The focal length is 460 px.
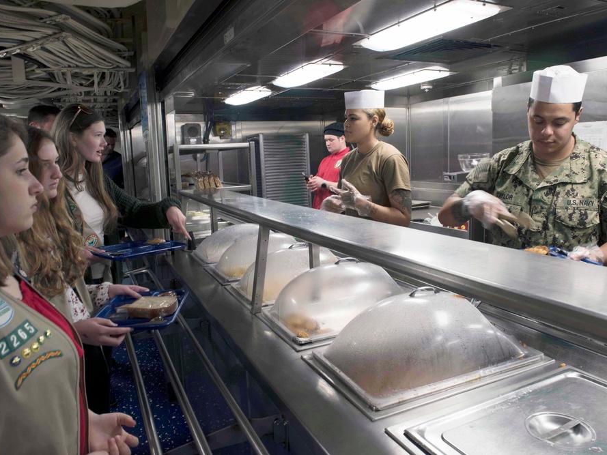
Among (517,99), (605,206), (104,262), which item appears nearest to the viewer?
(605,206)

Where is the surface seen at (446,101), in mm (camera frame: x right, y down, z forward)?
(1766, -1555, 5699)

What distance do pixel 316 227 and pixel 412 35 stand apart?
1.55 meters

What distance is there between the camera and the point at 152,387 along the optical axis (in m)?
2.94

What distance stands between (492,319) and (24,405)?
49.9 inches

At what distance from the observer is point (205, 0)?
7.66 feet

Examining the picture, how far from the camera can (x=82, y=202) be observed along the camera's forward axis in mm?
2508

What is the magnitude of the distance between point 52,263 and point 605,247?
206cm

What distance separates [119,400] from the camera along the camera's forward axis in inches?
114

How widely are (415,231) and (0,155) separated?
3.27ft

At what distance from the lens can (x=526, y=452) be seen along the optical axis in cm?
88

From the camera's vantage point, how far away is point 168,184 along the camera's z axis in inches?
163

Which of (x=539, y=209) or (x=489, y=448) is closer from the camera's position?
(x=489, y=448)

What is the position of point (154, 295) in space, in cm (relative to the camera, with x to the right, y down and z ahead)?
(-57, 26, 177)

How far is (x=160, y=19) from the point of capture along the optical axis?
3.22 m

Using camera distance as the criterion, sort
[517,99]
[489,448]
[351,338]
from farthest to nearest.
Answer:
[517,99] > [351,338] > [489,448]

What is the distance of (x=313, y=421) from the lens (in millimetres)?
1052

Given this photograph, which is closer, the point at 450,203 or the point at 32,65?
the point at 450,203

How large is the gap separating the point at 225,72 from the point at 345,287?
5.96 ft

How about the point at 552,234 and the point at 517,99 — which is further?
the point at 517,99

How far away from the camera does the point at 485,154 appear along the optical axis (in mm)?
5160

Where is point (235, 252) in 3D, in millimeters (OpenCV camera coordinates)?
(-337, 123, 2297)

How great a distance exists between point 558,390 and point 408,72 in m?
3.85
